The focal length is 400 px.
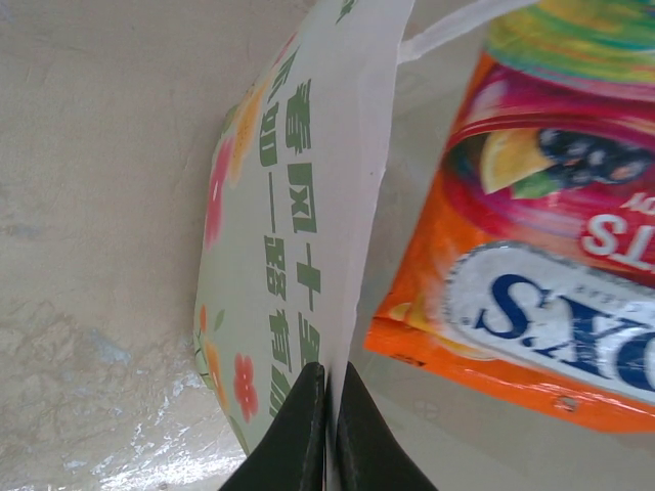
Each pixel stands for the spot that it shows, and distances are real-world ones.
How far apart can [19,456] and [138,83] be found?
0.887ft

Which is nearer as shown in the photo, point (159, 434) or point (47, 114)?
point (47, 114)

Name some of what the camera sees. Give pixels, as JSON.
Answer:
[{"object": "paper bag", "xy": [298, 257]}]

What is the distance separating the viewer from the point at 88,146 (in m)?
0.28

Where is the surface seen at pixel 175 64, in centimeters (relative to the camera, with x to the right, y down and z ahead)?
(-11.6, -13.9, 31.0)

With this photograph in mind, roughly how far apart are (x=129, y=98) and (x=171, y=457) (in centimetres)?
27.1

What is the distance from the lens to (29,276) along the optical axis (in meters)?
0.27

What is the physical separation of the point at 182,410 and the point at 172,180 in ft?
0.58

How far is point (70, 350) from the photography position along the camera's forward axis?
0.27 m

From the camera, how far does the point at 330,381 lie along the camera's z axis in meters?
0.08

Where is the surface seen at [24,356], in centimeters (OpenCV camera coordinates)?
(-19.9, 7.6, 26.3)

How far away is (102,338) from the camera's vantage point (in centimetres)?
28.2

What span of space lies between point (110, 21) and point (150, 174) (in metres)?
0.12

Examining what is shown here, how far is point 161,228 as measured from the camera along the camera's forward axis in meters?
0.30

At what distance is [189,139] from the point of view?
0.31m

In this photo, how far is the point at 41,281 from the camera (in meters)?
0.27
